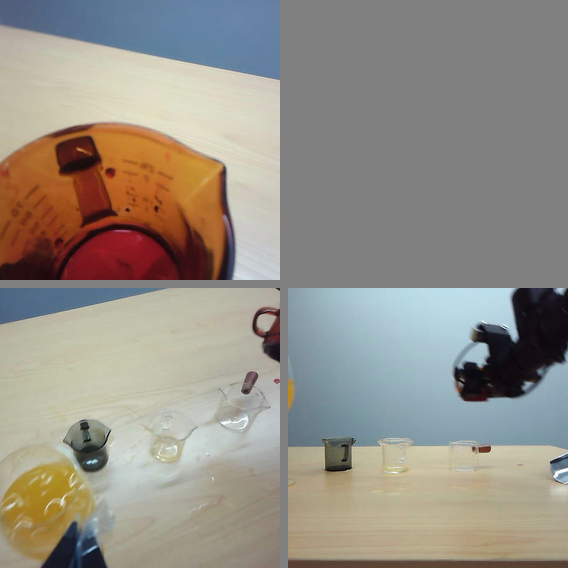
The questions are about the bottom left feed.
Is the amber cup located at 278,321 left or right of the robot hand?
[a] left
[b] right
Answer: b
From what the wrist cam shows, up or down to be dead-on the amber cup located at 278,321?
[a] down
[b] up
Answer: b
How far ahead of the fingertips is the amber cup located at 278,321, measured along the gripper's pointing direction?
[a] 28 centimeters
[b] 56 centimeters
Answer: a
